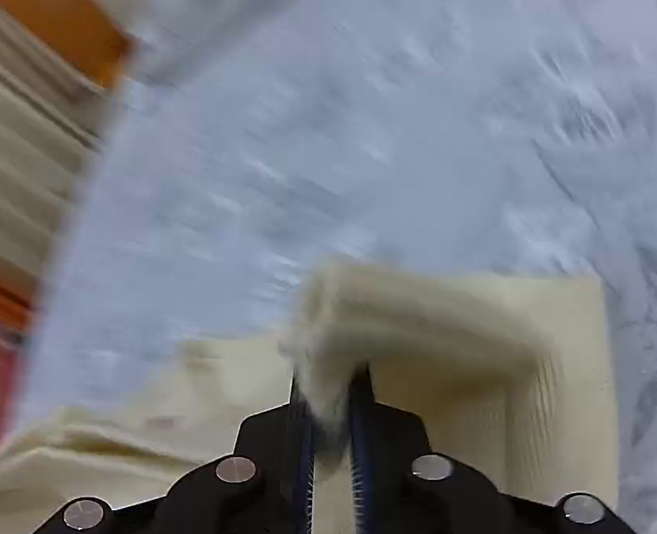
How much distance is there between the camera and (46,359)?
2.270ft

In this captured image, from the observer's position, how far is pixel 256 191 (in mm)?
525

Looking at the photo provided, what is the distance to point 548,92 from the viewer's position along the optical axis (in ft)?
1.085

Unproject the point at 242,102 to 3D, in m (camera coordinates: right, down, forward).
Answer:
(-0.125, -0.240, 0.684)

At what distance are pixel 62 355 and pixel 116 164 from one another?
0.475 meters

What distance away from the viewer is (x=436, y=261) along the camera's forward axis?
32.3 centimetres

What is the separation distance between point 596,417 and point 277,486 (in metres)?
0.159

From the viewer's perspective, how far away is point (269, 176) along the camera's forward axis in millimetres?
524

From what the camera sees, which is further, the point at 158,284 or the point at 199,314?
the point at 158,284

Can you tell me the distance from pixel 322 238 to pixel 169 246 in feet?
0.857

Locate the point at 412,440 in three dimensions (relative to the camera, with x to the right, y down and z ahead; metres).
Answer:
(0.016, 0.032, 0.087)

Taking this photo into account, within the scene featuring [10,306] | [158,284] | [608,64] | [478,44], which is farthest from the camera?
[10,306]

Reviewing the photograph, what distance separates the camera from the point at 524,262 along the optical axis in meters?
0.280

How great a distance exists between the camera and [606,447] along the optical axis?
0.544ft

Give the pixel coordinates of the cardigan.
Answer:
(437,330)

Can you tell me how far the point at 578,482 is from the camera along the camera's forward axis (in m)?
0.159

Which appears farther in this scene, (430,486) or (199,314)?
(199,314)

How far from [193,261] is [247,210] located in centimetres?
8.5
